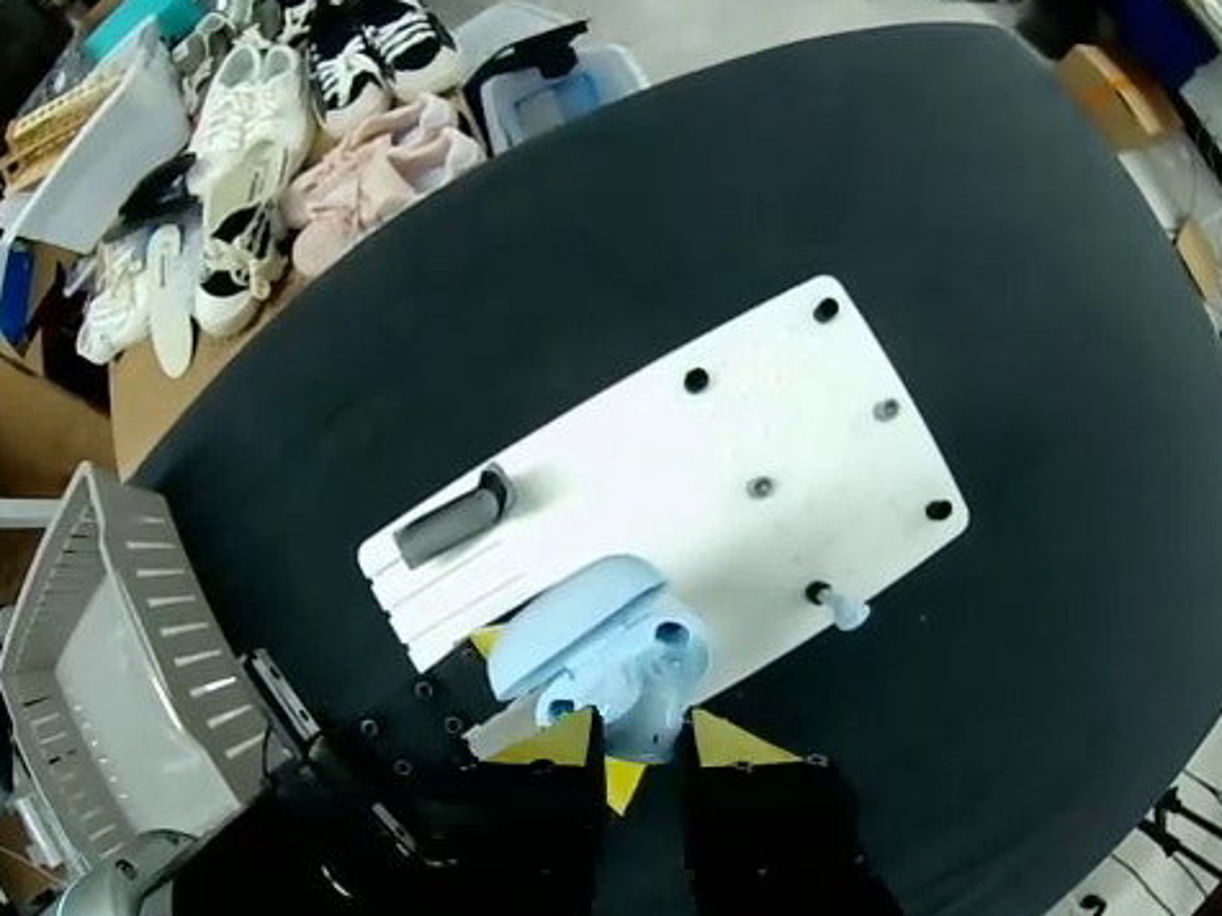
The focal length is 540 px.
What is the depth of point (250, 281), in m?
0.481
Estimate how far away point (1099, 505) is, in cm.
26.8
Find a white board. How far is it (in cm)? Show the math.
Location: (647, 472)
Endpoints: (586, 401), (748, 676)
Apparent size = √((748 - 586)² + (676 - 401)²) = 319 px
True size ≈ 16.0 cm
Depth = focal length × true size / apparent size = 540 × 16.0 / 319 = 27.1 cm
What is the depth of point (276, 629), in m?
0.274
